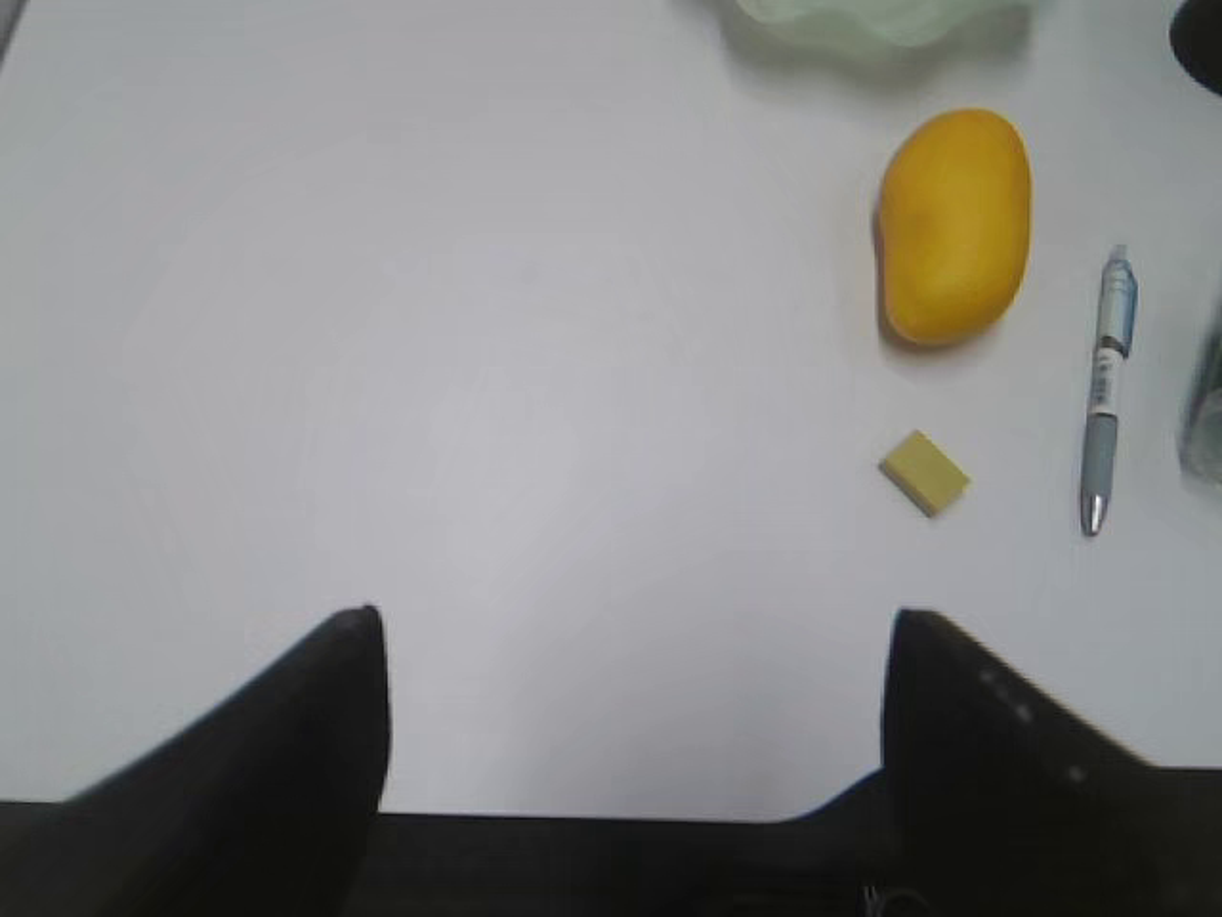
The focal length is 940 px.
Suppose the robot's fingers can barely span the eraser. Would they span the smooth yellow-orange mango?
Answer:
No
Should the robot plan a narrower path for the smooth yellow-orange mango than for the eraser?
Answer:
No
